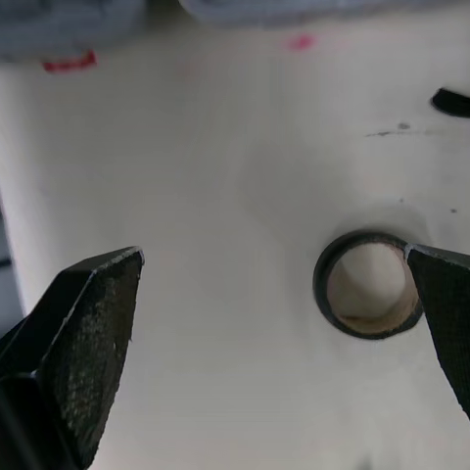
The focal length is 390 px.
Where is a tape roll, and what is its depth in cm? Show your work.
Pixel: (330, 271)
Opposite edges: (350, 233), (378, 338)
Apparent span = √((378 − 350)² + (338 − 233)²) = 109 px
Actual span ≈ 4.5 cm
Distance = focal length × actual span ÷ apparent span = 390 × 4.5 ÷ 109 = 16.1 cm
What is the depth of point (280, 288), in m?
0.16
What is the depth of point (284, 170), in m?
0.15
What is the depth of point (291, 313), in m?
0.16
